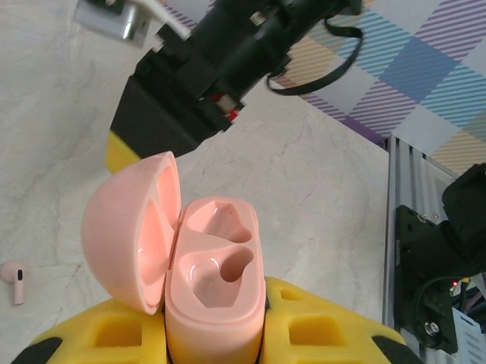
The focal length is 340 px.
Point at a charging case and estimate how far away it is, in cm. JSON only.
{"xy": [214, 267], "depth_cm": 7.5}
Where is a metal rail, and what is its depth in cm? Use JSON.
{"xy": [404, 181], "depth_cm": 56.1}
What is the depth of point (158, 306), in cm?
6.8
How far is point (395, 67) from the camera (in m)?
0.59
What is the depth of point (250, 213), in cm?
9.0
